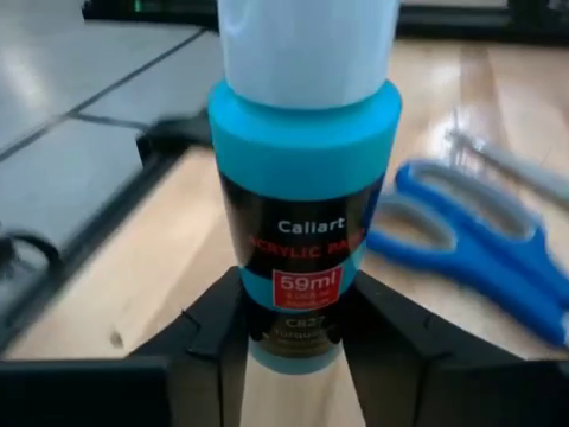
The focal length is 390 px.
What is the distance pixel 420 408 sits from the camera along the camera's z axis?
63 millimetres

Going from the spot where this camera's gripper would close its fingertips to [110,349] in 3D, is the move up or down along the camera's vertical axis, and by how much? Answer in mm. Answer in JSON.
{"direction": "down", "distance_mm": 31}

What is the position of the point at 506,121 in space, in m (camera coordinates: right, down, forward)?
(0.145, -0.060, 0.263)

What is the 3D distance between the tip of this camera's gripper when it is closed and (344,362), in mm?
44

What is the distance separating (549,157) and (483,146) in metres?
0.036

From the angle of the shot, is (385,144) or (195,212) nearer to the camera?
(385,144)

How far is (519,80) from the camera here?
1.029ft

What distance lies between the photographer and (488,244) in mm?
163

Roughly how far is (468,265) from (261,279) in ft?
0.361

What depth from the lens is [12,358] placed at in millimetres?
131

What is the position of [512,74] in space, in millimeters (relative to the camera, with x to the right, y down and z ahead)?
(183, -112, 324)

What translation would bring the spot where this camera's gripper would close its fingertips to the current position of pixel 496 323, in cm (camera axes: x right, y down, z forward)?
(7.6, 2.1, 3.7)

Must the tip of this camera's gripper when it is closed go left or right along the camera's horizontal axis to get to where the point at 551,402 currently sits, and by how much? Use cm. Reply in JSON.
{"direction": "right", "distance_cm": 2.4}

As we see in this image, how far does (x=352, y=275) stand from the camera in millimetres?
83

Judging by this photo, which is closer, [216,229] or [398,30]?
[216,229]

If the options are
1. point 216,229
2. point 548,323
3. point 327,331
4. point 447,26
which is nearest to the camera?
point 327,331

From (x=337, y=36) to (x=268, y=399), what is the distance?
111mm

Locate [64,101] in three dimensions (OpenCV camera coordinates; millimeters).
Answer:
(-1189, -606, 1982)

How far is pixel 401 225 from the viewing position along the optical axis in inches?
7.21

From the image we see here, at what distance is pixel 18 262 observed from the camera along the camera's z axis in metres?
0.150

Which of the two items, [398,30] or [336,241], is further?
[398,30]

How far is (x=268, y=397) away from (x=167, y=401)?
98 mm

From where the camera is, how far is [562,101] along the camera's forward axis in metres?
0.284

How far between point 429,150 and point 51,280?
0.214 m

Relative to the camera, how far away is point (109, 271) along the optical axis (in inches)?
6.44

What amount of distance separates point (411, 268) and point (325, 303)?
9.6 cm

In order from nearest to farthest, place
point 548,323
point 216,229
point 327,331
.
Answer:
1. point 327,331
2. point 548,323
3. point 216,229
